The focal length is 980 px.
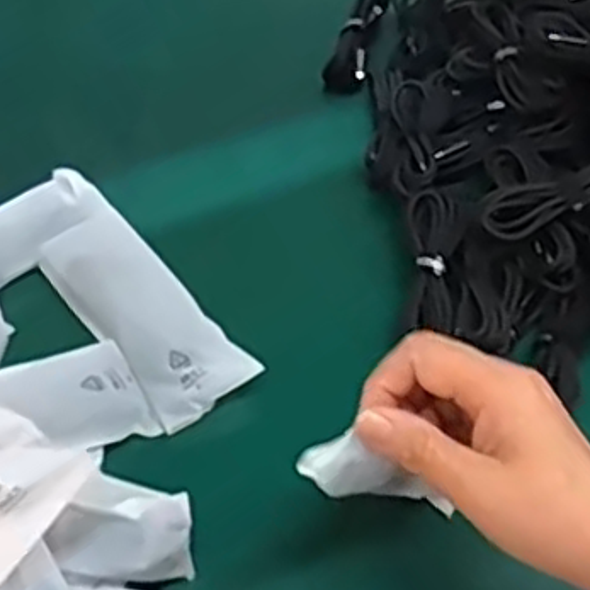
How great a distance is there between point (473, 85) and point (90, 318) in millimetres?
316

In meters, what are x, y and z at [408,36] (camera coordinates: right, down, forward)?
(0.090, -0.204, 0.754)

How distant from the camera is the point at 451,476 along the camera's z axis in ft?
1.30

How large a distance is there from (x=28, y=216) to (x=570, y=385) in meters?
0.34

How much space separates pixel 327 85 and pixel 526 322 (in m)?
0.26

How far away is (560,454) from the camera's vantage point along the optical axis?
391 millimetres

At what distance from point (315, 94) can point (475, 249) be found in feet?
0.70

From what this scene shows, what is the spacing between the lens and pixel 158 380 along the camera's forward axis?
554 mm

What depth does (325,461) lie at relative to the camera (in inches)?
16.75

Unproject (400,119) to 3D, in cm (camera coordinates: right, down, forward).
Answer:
(7.3, -12.2, 67.1)

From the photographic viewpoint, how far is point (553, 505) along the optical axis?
1.265ft

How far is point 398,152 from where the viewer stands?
2.134 ft

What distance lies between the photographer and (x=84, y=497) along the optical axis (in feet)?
1.53

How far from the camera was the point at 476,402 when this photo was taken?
39.7cm

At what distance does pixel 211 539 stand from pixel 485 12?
1.387ft

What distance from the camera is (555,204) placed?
1.945ft

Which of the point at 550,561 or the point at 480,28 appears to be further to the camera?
the point at 480,28

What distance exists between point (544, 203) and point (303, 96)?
23.9 centimetres

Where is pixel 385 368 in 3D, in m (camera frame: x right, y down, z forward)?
(0.038, 0.030, 0.420)
